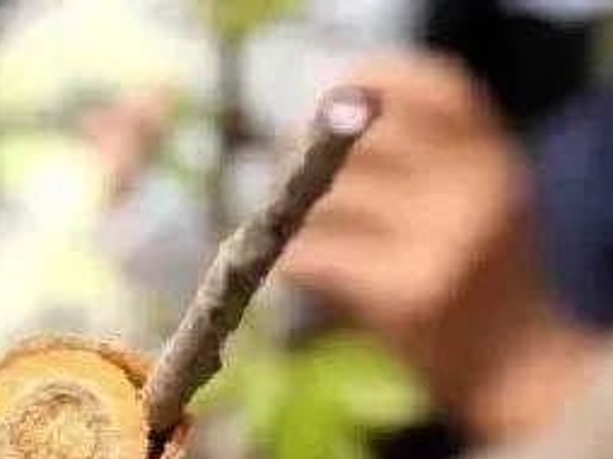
Q: For my lab report, what is the width of the tree branch at pixel [252, 259]?
A: 0.011 meters
Q: If I'm looking through this camera, how far away is the tree branch at pixel [252, 259]?
A: 0.816 meters
